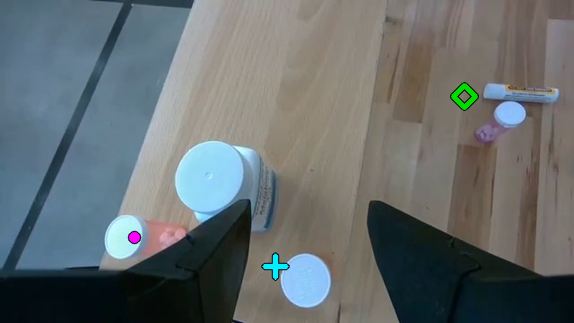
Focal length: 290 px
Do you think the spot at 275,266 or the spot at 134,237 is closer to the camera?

the spot at 134,237

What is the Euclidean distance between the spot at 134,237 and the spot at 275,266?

9.7 cm

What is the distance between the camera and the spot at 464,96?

37.1 cm

